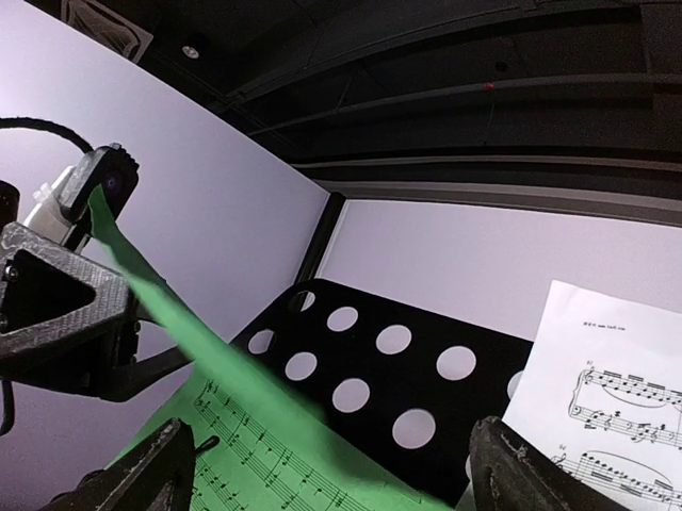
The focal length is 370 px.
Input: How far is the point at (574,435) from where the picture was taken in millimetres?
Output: 131 mm.
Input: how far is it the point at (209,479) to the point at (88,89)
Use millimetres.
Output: 646 mm.
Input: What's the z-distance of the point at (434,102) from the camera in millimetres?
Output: 2767 mm.
